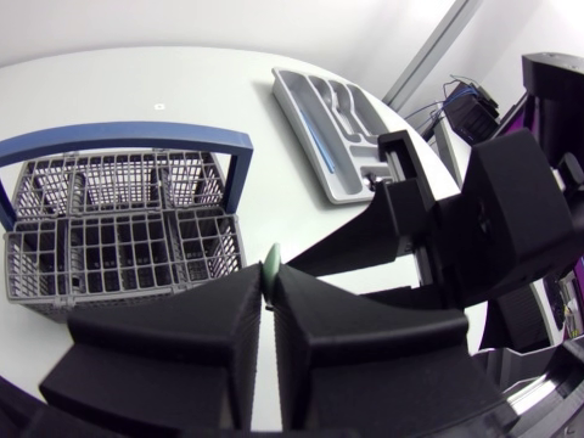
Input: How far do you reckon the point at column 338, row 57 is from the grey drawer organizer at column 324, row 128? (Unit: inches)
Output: Approximately 20.4 in.
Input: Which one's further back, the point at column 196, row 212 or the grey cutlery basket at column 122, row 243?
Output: The point at column 196, row 212.
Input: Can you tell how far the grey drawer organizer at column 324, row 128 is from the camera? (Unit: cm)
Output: Approximately 57.2 cm.
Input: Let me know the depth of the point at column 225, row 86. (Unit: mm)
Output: Approximately 550 mm.
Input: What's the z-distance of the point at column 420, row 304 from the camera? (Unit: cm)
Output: Approximately 11.2 cm.
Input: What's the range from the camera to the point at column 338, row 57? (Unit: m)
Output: Approximately 0.887 m.
